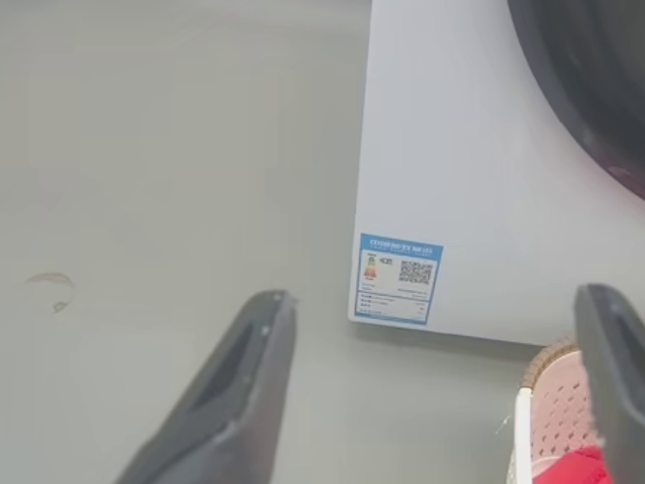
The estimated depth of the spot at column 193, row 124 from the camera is 36 inches.
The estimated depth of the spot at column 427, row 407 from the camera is 25 inches.
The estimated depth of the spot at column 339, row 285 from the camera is 29 inches.
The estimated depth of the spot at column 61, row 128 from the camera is 35 inches.
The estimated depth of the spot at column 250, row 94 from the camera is 38 inches.
